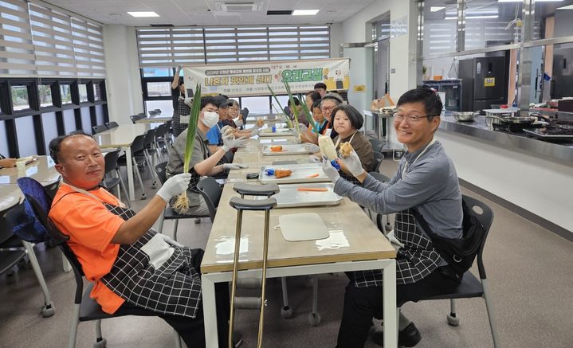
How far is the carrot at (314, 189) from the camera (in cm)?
218.6
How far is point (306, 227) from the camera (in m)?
1.648
